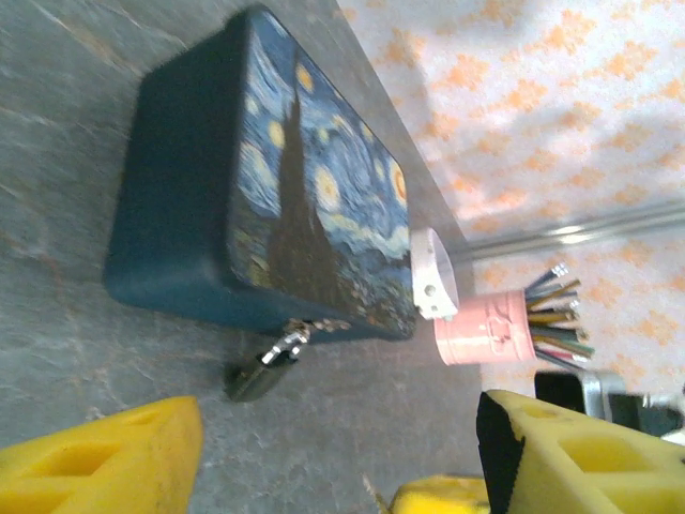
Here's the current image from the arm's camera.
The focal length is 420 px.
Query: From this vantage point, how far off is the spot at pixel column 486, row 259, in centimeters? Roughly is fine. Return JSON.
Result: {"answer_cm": 90}
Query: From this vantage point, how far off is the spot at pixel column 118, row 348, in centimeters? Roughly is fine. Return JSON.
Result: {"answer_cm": 18}
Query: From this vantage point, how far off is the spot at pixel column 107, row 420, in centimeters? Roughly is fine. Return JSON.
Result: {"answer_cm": 8}
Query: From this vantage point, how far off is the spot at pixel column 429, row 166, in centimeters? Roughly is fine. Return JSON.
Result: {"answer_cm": 72}
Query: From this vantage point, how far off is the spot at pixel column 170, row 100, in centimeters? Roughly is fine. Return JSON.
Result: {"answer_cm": 19}
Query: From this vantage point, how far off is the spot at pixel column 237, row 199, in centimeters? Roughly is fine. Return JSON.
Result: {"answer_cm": 15}
